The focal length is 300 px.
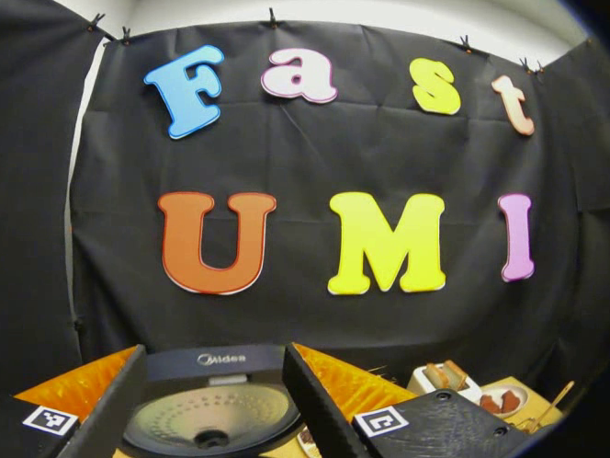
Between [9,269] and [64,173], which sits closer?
[9,269]

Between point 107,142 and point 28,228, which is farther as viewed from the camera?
point 107,142

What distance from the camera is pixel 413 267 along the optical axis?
2.406 feet

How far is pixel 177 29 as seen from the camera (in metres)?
0.750

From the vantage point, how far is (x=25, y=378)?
1.396 ft

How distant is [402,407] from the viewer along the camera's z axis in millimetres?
81

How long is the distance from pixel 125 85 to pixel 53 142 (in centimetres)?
31.6

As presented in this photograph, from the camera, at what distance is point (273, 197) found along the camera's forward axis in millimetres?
728

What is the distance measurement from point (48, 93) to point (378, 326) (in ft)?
4.068

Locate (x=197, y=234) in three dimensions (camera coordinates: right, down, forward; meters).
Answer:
(-0.266, 0.015, 0.693)

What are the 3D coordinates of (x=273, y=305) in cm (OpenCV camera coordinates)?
(-7.1, 21.3, 69.6)

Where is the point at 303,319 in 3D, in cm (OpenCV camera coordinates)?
(0.6, 25.3, 69.9)

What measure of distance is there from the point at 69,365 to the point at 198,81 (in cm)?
108.3

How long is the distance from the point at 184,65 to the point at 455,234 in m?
0.983

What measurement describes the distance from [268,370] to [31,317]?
768 millimetres

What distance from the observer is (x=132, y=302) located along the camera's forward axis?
25.44 inches

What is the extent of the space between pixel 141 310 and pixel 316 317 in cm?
45.0

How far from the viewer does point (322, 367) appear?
129 mm

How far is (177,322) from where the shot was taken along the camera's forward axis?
66.6cm

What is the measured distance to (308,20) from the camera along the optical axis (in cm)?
79.0
